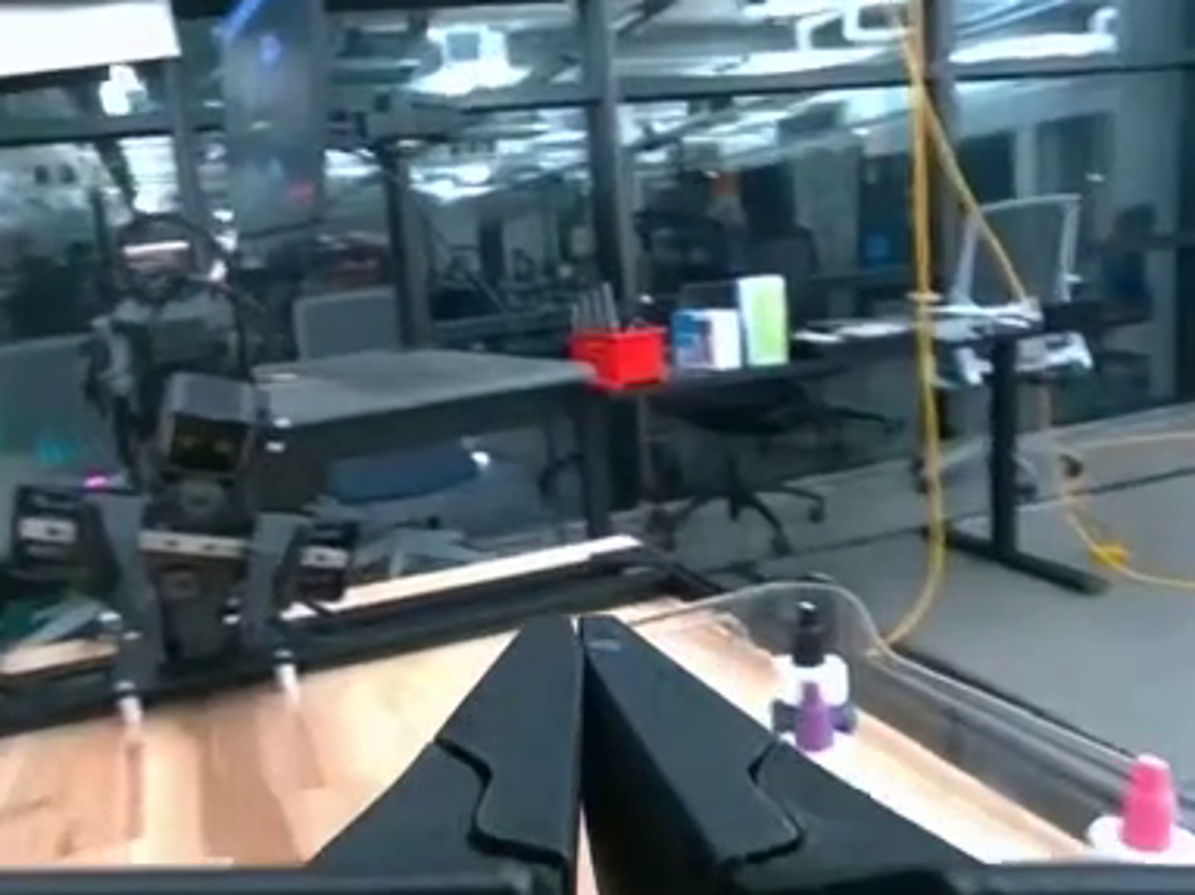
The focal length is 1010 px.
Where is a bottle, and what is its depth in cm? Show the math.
Location: (1140, 837)
Edge pixels: (1093, 848), (1177, 807)
Size in the image = √((1177 - 1093)² + (848 - 807)²) = 93 px
True size ≈ 2.6 cm
Depth = focal length × true size / size in the image = 1010 × 2.6 / 93 = 28.2 cm
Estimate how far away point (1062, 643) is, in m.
2.639
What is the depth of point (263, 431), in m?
0.556
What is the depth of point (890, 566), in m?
3.358
